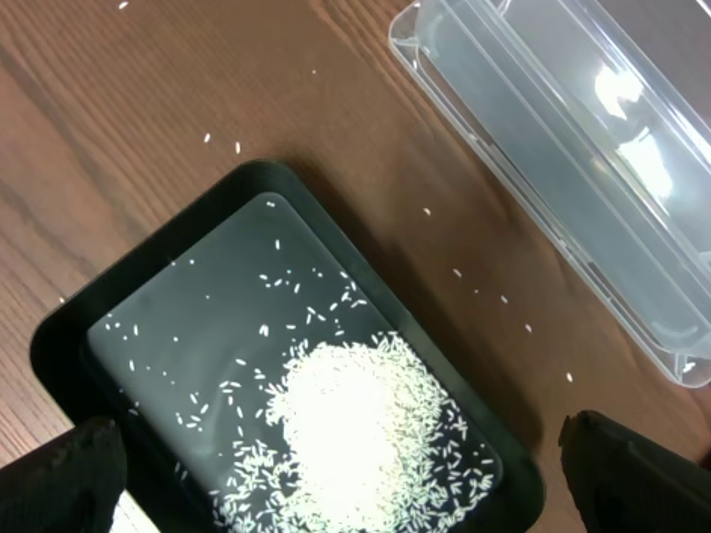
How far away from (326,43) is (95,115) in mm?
167

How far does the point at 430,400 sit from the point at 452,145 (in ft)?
0.574

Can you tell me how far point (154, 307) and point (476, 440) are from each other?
0.228m

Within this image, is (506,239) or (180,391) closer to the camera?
(180,391)

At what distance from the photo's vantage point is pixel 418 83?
34.6cm

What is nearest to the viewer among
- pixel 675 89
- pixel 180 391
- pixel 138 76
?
pixel 180 391

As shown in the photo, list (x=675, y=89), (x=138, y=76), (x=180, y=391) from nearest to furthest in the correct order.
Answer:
(x=180, y=391), (x=138, y=76), (x=675, y=89)

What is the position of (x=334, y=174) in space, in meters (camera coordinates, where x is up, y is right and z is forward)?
(0.063, -0.015, 0.336)

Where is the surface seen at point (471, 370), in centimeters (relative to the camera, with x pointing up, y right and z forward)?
(-7.0, 7.8, 33.1)

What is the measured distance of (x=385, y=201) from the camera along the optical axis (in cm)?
33.7

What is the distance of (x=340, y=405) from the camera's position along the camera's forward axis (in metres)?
0.318

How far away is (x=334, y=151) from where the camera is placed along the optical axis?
0.338 meters

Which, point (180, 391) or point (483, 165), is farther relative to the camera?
point (483, 165)

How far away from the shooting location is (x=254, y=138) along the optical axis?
0.334m

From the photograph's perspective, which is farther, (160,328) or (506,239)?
(506,239)

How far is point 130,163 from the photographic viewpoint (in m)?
0.326

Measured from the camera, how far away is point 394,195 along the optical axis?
33.8 cm

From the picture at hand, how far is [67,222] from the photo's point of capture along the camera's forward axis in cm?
31.9

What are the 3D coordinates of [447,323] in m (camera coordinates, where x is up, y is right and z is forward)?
(-0.039, 0.062, 0.333)

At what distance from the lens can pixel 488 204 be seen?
343mm

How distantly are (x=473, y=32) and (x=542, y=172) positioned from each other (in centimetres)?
9.8

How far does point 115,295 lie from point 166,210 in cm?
6.4

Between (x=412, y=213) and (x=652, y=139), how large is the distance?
7.33 inches
